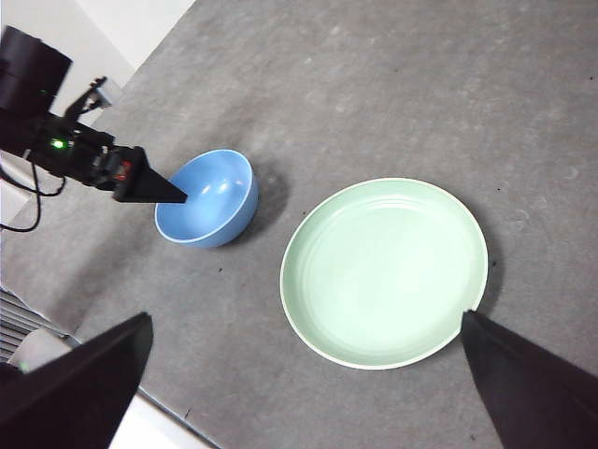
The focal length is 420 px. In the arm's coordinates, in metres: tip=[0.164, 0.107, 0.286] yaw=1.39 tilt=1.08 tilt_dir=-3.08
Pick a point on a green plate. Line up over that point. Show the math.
Green plate: at (383, 271)
Where the gripper would land: below the image
Offset right in the image ≈ -0.031 m
Offset up in the image ≈ 0.165 m
Image right, in the arm's axes = (cos(yaw), sin(yaw)) = (cos(1.39), sin(1.39)) = (0.180, 0.984)
Image up, in the arm's axes = (-sin(yaw), cos(yaw)) = (-0.984, 0.180)
Move = offset right · image right + offset up · image up = -0.031 · (0.180, 0.984) + 0.165 · (-0.984, 0.180) = (-0.168, -0.001) m
Goal = tip + move = (0.164, 0.107) + (-0.168, -0.001) = (-0.004, 0.106) m
Distance to move = √((-0.168)² + (-0.001)²) = 0.168 m
Lined up already (within 0.02 m)? 0.168 ≥ 0.02, so no
